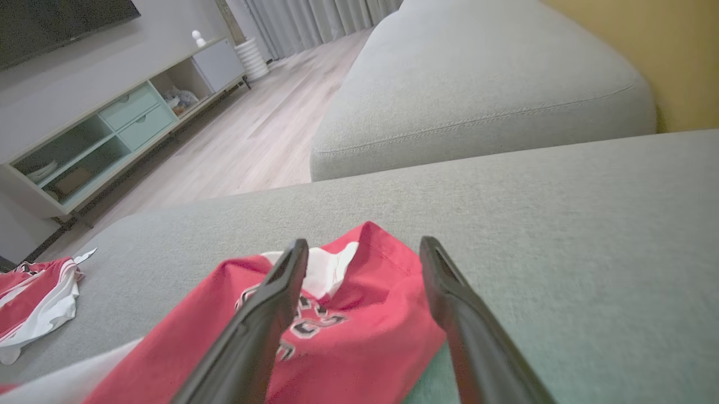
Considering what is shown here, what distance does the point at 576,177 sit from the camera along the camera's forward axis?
0.23 meters

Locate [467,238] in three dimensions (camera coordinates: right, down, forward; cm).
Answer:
(8.0, 1.1, 20.6)

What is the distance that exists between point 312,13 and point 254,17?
0.73 metres

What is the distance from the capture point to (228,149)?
5.595 ft

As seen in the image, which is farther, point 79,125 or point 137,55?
point 137,55

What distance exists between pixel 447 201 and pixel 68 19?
2707mm

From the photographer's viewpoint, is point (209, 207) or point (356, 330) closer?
point (356, 330)

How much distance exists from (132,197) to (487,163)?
2102 millimetres

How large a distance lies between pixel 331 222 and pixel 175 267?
188 millimetres

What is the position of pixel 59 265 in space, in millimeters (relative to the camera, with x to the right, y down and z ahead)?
(-416, 57, 363)

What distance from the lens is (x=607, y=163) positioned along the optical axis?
0.748 ft

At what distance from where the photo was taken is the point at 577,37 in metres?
0.46

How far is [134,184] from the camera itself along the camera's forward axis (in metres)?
1.87

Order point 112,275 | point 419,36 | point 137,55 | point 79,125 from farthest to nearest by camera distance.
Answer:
1. point 137,55
2. point 79,125
3. point 419,36
4. point 112,275

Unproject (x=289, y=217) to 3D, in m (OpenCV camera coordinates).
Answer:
(-0.079, -0.007, 0.308)

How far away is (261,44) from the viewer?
3364 mm

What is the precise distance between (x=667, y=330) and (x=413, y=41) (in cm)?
74.1

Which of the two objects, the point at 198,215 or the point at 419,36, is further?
the point at 419,36

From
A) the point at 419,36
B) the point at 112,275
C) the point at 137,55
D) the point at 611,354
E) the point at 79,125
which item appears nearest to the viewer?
the point at 611,354

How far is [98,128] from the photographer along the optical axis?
1.67m

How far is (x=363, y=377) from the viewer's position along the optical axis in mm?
131

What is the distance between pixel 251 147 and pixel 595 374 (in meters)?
1.72

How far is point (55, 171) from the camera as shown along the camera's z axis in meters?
1.44
